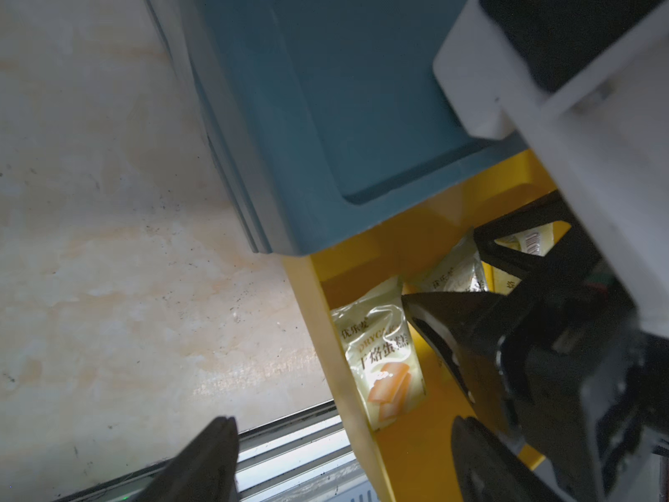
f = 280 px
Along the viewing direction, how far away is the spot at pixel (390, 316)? Its depth is about 5.9 in.
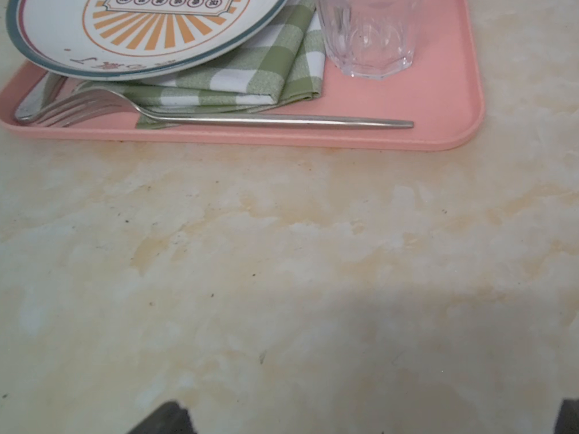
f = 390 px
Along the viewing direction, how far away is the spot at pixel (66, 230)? Its depth is about 9.2 in.
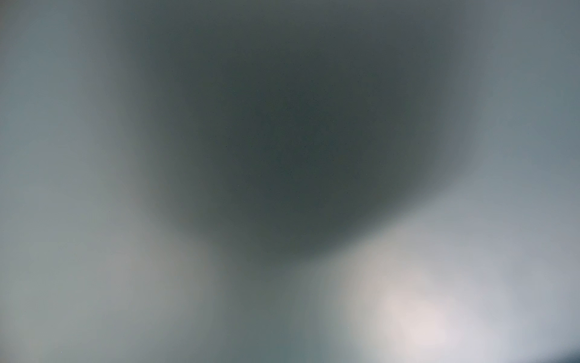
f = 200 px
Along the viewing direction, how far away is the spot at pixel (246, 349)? Its depth is about 2.5 in.
